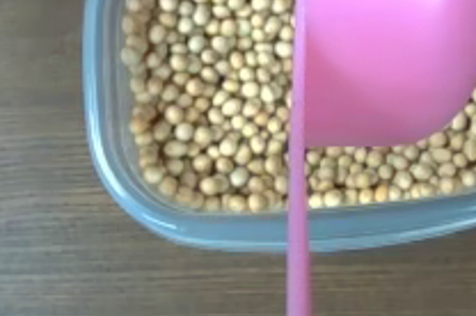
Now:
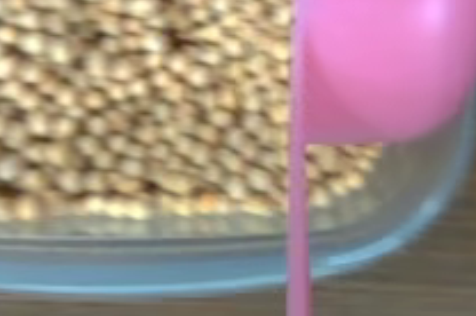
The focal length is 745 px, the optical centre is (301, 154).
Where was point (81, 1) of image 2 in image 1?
[278, 57]
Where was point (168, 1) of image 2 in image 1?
hidden
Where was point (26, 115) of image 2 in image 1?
[247, 140]
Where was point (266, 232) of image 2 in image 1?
[426, 197]
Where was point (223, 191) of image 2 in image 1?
[393, 183]
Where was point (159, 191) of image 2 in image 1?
[344, 187]
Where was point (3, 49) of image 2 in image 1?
[228, 95]
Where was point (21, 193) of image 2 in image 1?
[249, 194]
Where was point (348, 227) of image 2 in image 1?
out of view
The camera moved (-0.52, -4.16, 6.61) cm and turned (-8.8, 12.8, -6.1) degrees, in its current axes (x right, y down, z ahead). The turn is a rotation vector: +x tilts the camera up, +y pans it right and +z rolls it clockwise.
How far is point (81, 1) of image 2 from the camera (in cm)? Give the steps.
Same point in image 1: (278, 57)
Lens distortion: small
Without the rotation = (278, 57) rotated by (8.8, -12.8, 6.1) degrees = (121, -79)
Parallax in y = -79 − 1 = -80 px
Pixels from centre = -79 − 154 = -233 px
Depth = (focal length × move down − pixels from centre × move ahead) / parallax = (745 × (-4.16) − (-233) × 6.61) / (-80) = (-3099.2 − (-1540.13)) / (-80) = -1559.07 / (-80) = 19.5 cm
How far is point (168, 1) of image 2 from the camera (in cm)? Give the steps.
Same point in image 1: hidden, so can't triangulate
Depth by eye ≈ 20.9 cm
